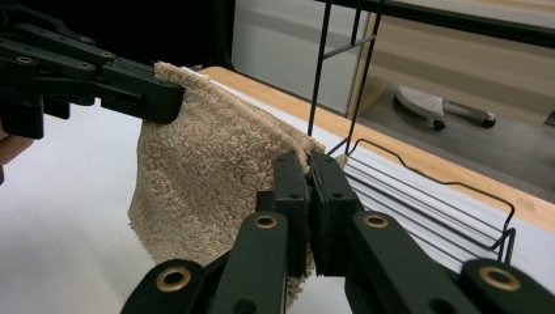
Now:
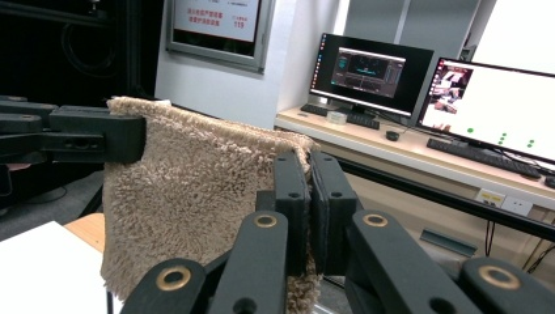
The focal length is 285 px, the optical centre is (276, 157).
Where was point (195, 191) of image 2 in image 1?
moved
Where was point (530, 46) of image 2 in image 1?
out of view
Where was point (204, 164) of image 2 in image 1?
moved
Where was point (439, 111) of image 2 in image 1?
out of view
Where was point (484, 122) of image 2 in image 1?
out of view
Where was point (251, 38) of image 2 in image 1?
out of view
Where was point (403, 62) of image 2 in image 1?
out of view
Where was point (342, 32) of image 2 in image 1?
out of view
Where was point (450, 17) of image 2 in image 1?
out of view
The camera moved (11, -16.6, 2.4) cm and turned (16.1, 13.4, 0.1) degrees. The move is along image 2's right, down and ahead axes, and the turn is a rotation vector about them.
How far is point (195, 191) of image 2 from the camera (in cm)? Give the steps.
In image 1: it moved, so can't triangulate
Estimated depth ≈ 14.0 cm
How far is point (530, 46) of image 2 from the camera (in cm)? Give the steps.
In image 1: out of view, so can't triangulate
Estimated depth ≈ 196.1 cm
